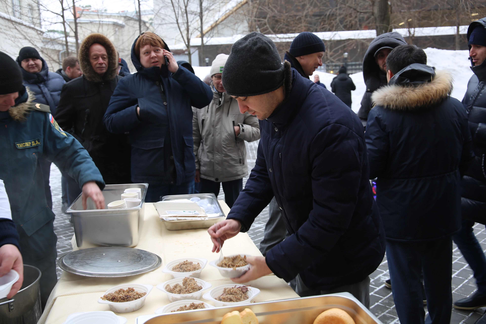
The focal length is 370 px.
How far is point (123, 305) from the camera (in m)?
1.472
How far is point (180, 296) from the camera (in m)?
1.567
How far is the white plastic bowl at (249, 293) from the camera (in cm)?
153.2
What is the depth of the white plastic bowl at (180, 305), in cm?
144.3
